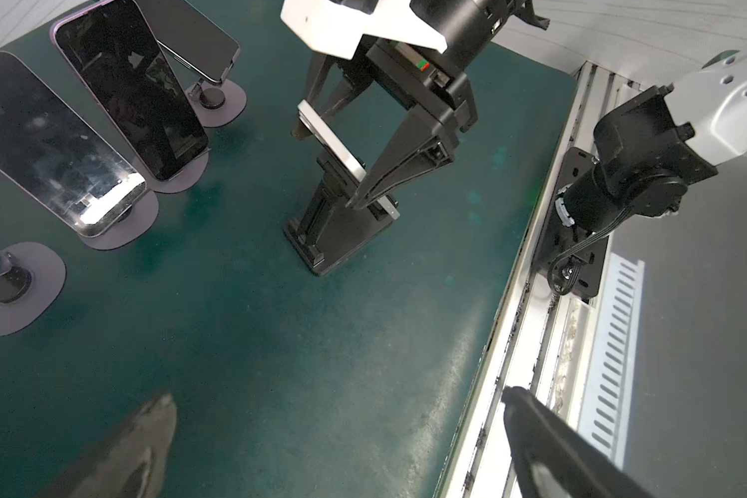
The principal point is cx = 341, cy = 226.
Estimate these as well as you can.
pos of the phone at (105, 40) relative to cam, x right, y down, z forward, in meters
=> (-0.186, -0.133, 0.270)
